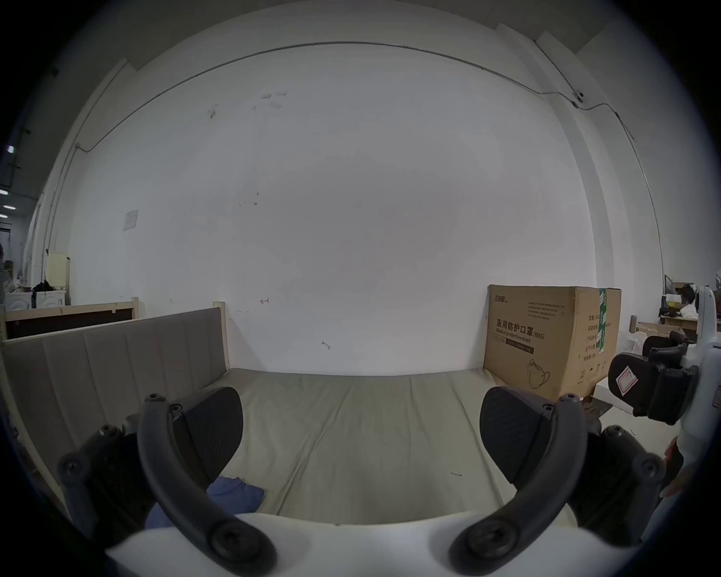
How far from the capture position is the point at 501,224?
3.608 feet

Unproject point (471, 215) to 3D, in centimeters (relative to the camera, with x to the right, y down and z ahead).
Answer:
(64.4, -43.1, 109.5)

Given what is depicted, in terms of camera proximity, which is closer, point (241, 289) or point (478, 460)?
point (478, 460)

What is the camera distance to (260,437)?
1.687ft

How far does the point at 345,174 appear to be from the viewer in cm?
107.1

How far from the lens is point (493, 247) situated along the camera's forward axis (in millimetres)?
1104

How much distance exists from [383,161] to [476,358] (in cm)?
127.8

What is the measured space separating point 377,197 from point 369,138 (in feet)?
1.333

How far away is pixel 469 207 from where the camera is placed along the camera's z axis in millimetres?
1093

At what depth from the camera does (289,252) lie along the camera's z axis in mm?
1074

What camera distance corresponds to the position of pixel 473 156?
1080 millimetres

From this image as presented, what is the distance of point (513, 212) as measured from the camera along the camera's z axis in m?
1.097

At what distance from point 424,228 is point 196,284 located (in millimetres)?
1380

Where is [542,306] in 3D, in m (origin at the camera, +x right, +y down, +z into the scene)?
(0.764, 0.070, 0.685)

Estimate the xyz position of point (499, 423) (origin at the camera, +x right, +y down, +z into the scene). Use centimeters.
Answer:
(5.7, 5.5, 6.4)

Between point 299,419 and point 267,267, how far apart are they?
771mm

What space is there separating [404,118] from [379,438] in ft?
5.420

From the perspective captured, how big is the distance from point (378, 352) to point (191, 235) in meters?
1.347

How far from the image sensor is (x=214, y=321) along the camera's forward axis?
949mm
